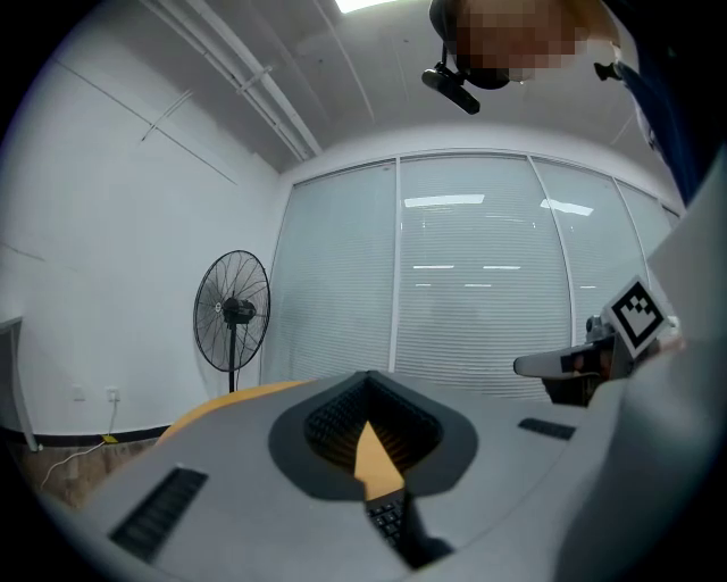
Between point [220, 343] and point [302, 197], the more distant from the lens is point [302, 197].
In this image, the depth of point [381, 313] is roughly 100.4 centimetres.
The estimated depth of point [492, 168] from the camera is 91.7 centimetres.
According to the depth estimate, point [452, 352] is 82.9 centimetres from the camera.
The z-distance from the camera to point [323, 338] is 109.6 centimetres.
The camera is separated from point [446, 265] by 92.7 centimetres.
